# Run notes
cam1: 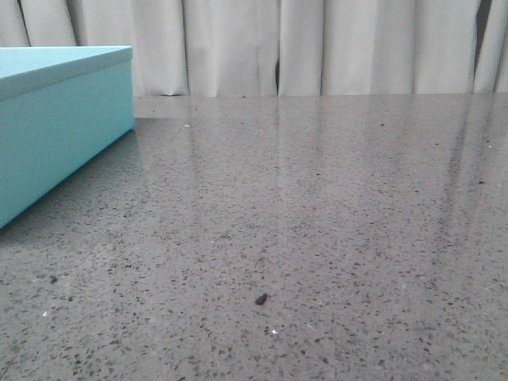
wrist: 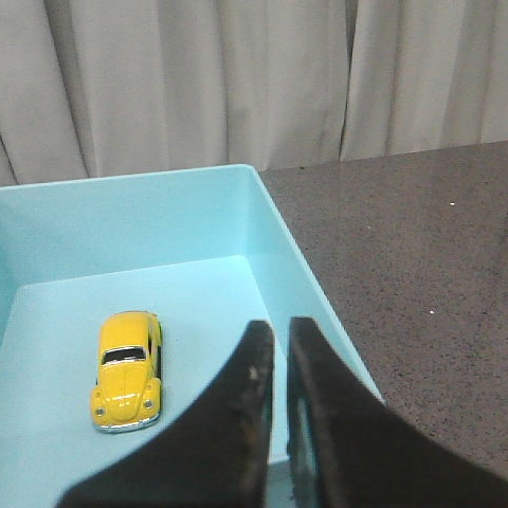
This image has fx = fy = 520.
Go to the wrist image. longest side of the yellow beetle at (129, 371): 9 centimeters
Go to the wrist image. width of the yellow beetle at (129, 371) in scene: 4 centimeters
